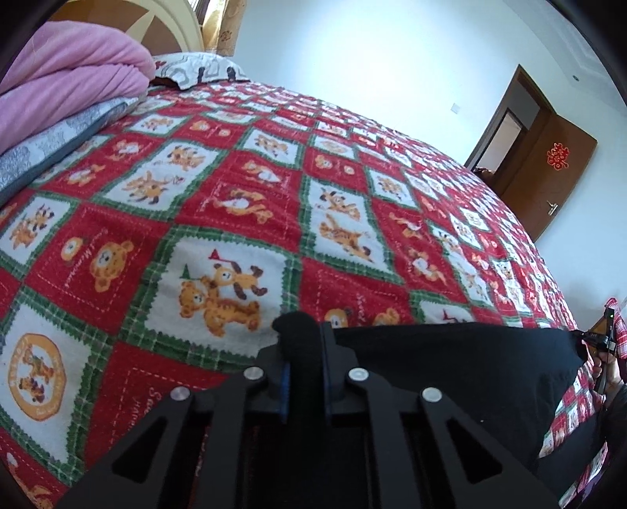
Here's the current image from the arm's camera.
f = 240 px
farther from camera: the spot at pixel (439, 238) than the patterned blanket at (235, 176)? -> Yes.
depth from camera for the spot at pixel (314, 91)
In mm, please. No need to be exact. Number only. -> 1529
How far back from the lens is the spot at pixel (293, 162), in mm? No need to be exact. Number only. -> 274
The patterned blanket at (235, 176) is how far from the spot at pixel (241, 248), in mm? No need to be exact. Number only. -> 101
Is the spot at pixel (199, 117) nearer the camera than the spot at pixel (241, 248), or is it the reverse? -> spot at pixel (241, 248)
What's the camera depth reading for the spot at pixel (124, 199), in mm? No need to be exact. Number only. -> 142
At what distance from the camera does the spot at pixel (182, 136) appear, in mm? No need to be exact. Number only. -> 238
